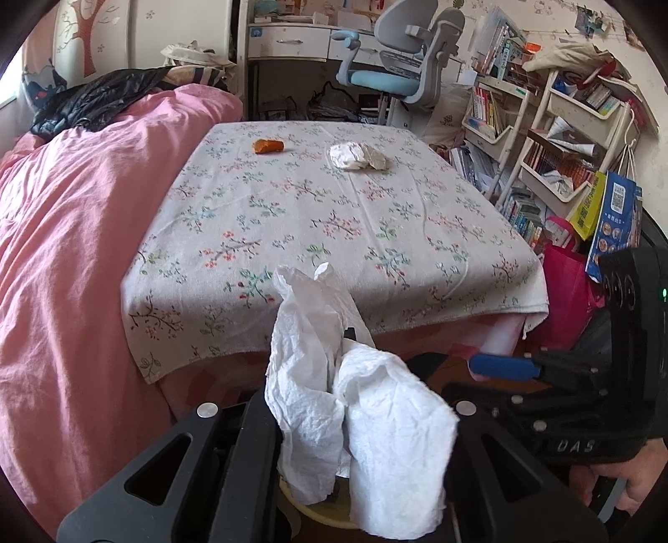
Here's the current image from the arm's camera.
Query: nearer the camera? pixel (467, 387) or pixel (371, 449)
Result: pixel (371, 449)
Query: For my depth test, please say which of pixel (386, 344) and pixel (371, 144) is the farther object.
Result: pixel (371, 144)
Query: What's the 3D distance pixel (327, 102) to pixel (371, 144)?
Result: 1.38 metres
Query: Please tell me the depth of pixel (453, 128) as seen from the camera.
Result: 1.00 metres
Query: So how far is pixel (193, 296) from pixel (386, 344)?
Result: 0.25 metres
Query: How far does the camera sit from pixel (193, 296)?
Result: 0.19 metres
Query: What's the camera's distance to pixel (327, 102)?
Result: 1.51 metres
